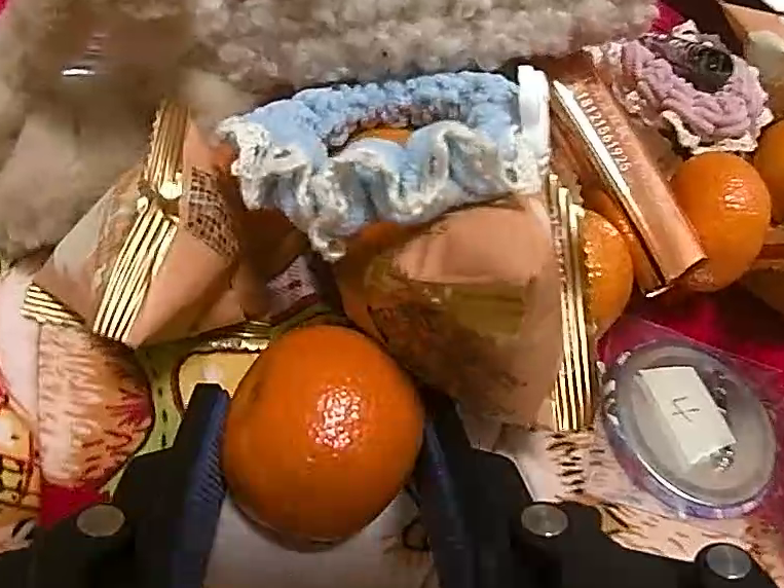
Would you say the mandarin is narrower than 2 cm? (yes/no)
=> No.
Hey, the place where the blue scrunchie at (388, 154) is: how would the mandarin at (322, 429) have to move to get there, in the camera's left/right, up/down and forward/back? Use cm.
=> 1.0 right, 4.3 up, 0.5 back
